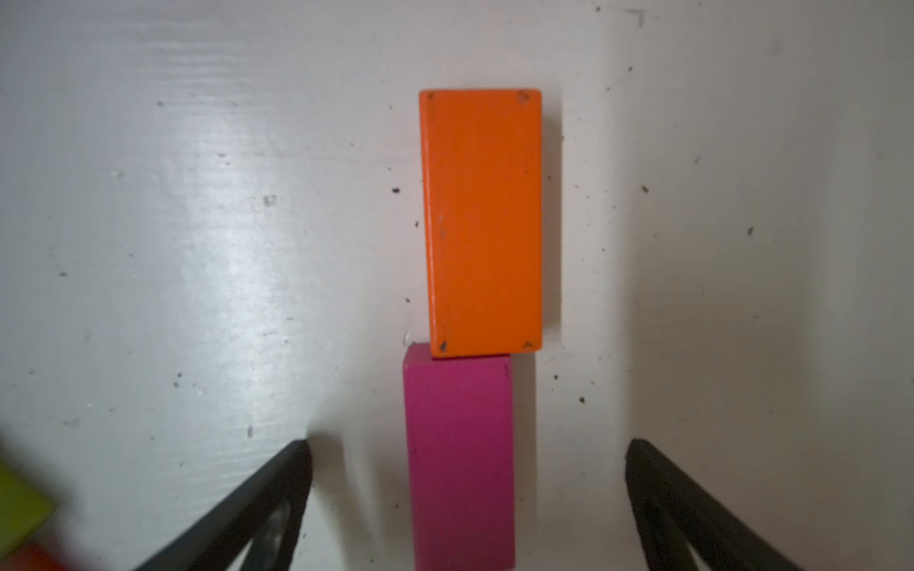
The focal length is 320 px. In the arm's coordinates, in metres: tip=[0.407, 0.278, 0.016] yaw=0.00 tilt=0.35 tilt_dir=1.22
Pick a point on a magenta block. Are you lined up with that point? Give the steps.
Magenta block: pixel (459, 459)
Spot straight below the gripper: (466, 462)
Offset right in the picture ≈ -0.003 m
Offset up in the picture ≈ 0.005 m
Picture right, in the arm's axes = (cos(yaw), sin(yaw)) = (cos(0.00), sin(0.00)) = (1.000, 0.000)
Picture up, in the arm's axes = (-sin(yaw), cos(yaw)) = (0.000, 1.000)
Move = offset right × picture right + offset up × picture up = -0.003 × (1.000, 0.000) + 0.005 × (0.000, 1.000) = (-0.003, 0.005) m
Goal = tip + move = (0.407, 0.278) + (-0.003, 0.005) = (0.404, 0.283) m
Length of the move = √((-0.003)² + 0.005²) = 0.006 m
Lined up (within 0.02 m)? 0.006 < 0.02, so yes
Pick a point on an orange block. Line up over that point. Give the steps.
Orange block: pixel (481, 222)
Spot straight below the gripper: (466, 462)
Offset right in the picture ≈ 0.003 m
Offset up in the picture ≈ 0.065 m
Picture right, in the arm's axes = (cos(yaw), sin(yaw)) = (cos(0.00), sin(0.00)) = (1.000, 0.000)
Picture up, in the arm's axes = (-sin(yaw), cos(yaw)) = (0.000, 1.000)
Move = offset right × picture right + offset up × picture up = 0.003 × (1.000, 0.000) + 0.065 × (0.000, 1.000) = (0.003, 0.065) m
Goal = tip + move = (0.407, 0.278) + (0.003, 0.065) = (0.410, 0.343) m
Length of the move = √(0.003² + 0.065²) = 0.065 m
Already lined up (within 0.02 m)? 0.065 ≥ 0.02, so no
